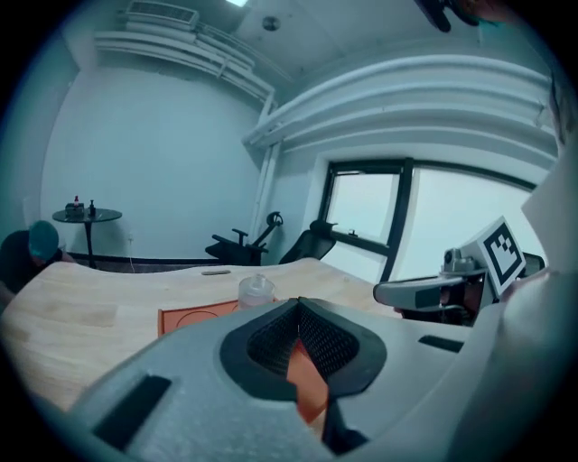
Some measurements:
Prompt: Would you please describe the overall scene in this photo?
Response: A wide, fisheye view shows a pale room with pipes running along the upper walls and bright windows on the right. A light wooden table stretches out in front of the gripper, with a few objects on it and another device bearing a black-and-white square marker to the right. Dark chairs and a small round table can be seen in the background.

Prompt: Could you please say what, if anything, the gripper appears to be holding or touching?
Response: There seems to be a flat orange piece between or just beneath the gripper's dark textured fingers, though it isn't clear whether they are gripping it.

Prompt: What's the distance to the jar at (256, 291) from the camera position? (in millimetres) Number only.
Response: 211

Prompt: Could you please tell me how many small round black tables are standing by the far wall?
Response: There is one small round black table by the far wall.

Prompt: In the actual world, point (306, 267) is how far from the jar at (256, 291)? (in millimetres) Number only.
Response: 602

